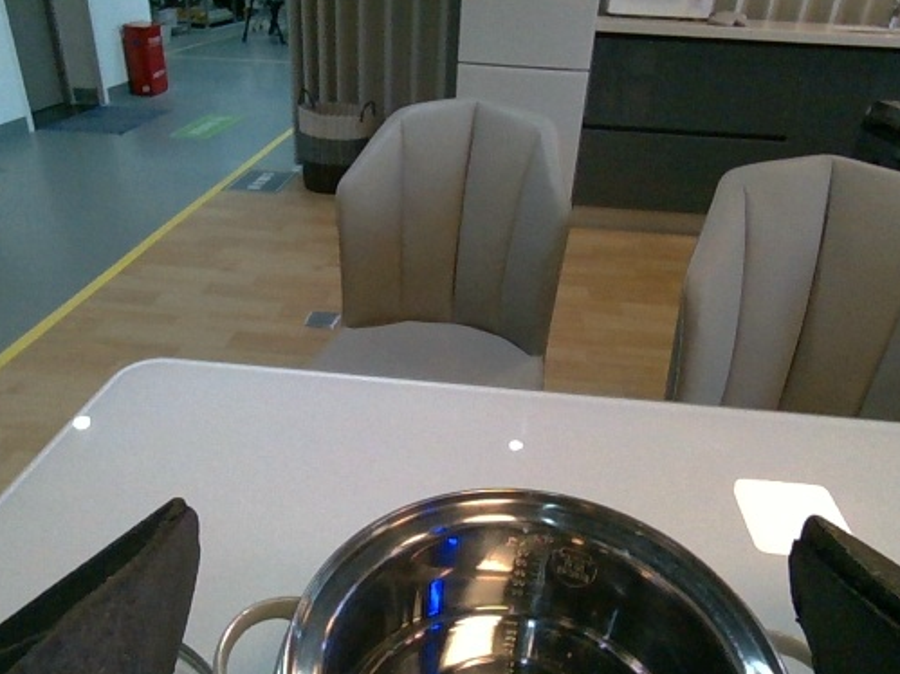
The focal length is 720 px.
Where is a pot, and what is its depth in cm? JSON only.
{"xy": [536, 505], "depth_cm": 42.8}
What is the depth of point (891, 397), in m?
1.16
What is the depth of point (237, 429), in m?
0.74
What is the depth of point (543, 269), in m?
1.40
